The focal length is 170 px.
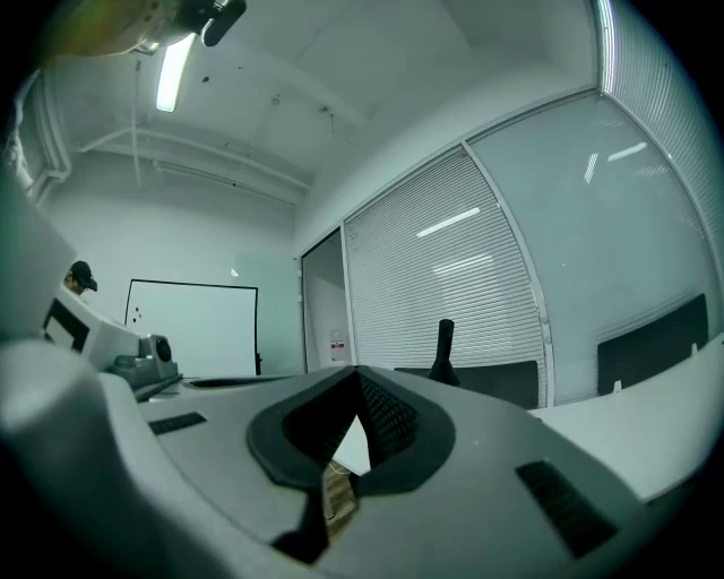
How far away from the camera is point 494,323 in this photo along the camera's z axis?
2.381ft

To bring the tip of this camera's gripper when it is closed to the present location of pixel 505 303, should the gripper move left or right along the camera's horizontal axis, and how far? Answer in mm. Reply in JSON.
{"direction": "right", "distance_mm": 717}

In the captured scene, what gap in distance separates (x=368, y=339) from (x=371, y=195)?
1.227 m

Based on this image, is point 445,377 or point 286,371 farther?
point 286,371

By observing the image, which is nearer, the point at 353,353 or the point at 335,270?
the point at 353,353

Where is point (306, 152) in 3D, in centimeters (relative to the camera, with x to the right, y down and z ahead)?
(-77.0, -184.4, 191.5)

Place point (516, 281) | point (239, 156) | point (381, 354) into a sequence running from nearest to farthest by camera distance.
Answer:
point (516, 281), point (381, 354), point (239, 156)

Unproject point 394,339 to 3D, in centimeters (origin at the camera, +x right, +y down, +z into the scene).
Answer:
(21.7, 36.1, 112.7)

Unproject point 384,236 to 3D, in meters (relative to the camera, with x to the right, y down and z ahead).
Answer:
(0.169, -0.392, 1.297)

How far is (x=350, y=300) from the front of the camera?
1.460 meters

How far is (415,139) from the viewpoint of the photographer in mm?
1130

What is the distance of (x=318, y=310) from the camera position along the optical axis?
2.422 m

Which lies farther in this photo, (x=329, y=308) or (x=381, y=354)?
(x=329, y=308)

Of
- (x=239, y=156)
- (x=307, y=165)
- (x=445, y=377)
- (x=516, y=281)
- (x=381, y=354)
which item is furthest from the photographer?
(x=307, y=165)

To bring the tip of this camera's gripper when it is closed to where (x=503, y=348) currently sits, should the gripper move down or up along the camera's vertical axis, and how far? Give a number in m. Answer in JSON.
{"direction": "down", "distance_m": 0.253}

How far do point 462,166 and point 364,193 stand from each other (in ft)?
2.806

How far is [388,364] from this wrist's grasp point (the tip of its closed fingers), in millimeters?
1149

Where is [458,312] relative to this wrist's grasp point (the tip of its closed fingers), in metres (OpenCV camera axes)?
(0.538, 0.089, 0.759)

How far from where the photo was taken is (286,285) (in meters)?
2.075

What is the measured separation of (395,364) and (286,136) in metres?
2.790

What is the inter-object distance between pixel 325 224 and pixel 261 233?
98.1 centimetres

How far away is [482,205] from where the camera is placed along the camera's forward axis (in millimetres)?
812

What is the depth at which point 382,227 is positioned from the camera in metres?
1.314

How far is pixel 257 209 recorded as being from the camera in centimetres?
213.0

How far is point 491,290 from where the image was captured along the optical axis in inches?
29.90

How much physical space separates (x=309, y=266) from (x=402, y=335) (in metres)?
1.726

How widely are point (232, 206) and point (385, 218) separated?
7.044 ft
